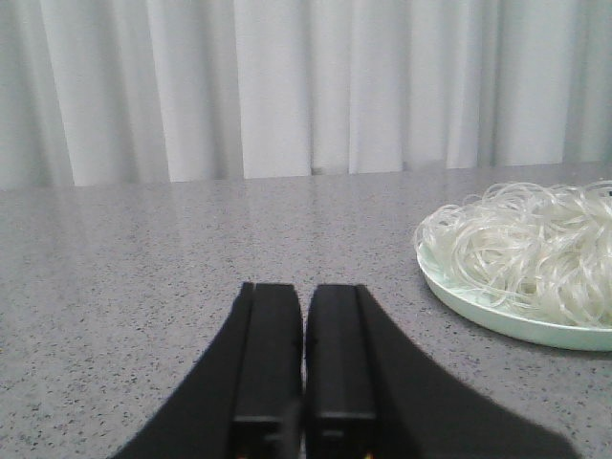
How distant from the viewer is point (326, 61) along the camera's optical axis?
0.68 meters

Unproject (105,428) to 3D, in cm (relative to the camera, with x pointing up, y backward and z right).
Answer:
(-11.0, -23.5, -10.0)

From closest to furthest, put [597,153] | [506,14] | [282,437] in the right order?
[282,437] → [506,14] → [597,153]

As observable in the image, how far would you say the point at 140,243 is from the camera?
0.49m

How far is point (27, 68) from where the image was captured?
0.70m

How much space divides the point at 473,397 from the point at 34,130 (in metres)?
0.81

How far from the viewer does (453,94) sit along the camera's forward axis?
678mm

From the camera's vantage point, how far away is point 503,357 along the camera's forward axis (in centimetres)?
27.0

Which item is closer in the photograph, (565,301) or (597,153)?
(565,301)

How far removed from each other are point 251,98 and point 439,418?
0.65 meters

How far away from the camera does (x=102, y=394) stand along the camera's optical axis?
260 mm

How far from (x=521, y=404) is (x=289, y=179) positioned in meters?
0.52

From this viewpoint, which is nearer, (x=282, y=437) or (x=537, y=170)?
(x=282, y=437)

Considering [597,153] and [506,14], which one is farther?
[597,153]

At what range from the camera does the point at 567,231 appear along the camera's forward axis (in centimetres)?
30.5

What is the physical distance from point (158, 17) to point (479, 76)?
0.46 meters

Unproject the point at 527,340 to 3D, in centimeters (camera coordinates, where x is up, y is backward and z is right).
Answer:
(-7.9, -28.0, 13.1)

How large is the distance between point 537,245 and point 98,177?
0.65m

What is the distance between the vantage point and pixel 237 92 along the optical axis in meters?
0.69

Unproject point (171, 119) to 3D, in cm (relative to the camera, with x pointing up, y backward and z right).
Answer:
(13.1, -69.1, -19.9)

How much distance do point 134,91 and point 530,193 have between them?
57.9 cm

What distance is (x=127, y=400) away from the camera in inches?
10.03

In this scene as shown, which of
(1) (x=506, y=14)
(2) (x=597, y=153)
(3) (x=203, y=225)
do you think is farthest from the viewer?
(2) (x=597, y=153)
